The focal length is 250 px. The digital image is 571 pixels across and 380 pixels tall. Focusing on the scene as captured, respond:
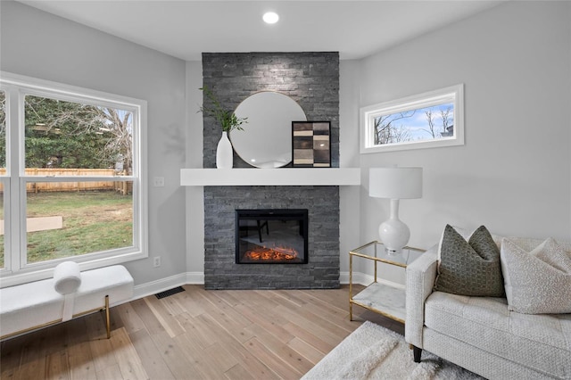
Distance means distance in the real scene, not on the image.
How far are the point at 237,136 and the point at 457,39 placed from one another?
2.27 metres

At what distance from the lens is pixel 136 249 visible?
262cm

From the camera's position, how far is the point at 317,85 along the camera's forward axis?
9.02 ft

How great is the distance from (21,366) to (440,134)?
3.75m

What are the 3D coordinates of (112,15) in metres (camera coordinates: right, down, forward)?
(-1.47, -1.49, 2.10)

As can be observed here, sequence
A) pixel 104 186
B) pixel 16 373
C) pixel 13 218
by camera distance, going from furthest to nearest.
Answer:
pixel 104 186, pixel 13 218, pixel 16 373

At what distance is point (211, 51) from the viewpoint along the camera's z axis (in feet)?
8.80

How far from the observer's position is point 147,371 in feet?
5.23

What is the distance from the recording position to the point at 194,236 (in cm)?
291

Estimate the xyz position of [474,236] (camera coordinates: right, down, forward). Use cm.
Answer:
(134, 33, 175)

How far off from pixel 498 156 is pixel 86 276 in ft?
11.7

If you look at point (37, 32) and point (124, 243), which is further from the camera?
point (124, 243)

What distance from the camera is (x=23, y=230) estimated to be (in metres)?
2.00

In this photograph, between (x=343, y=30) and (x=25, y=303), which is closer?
(x=25, y=303)

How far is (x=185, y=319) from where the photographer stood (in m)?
2.17

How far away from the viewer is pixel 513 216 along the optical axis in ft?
6.42

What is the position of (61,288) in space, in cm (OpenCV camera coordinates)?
(-159, 70, 174)

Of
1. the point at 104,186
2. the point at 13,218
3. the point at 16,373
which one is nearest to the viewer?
the point at 16,373

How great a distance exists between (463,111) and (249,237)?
7.94 feet

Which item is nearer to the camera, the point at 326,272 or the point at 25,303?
the point at 25,303

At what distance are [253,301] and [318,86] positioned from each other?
7.85 feet

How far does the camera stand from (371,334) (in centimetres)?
192

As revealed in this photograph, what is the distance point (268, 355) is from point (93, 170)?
7.51 ft
